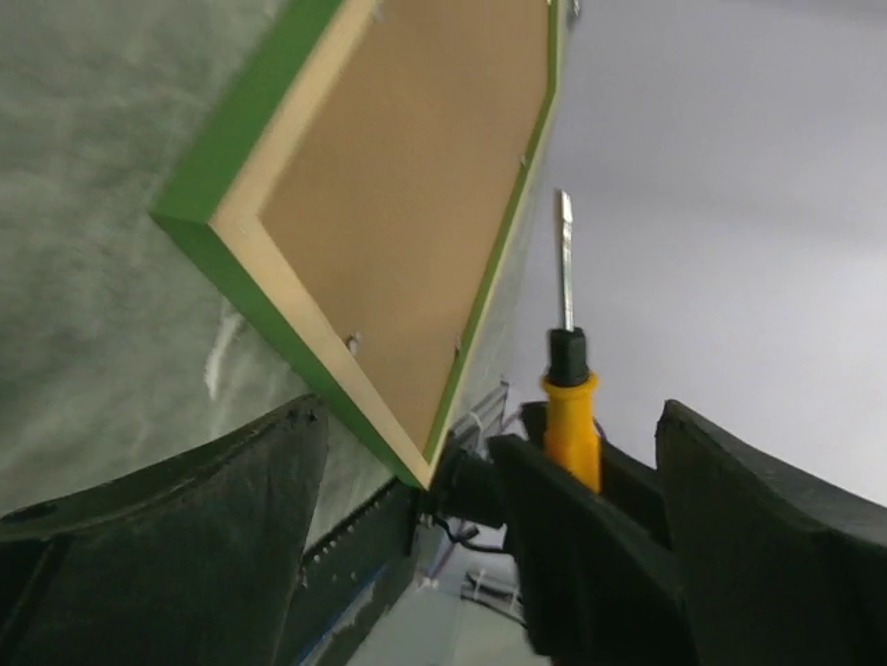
Operator: Say the depth of the brown backing board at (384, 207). Measure in cm. Tell me briefly.
Robot: Approximately 28.9 centimeters.
Operator: left or right to line up w/ the brown backing board? Answer in a sentence.
Robot: The answer is left.
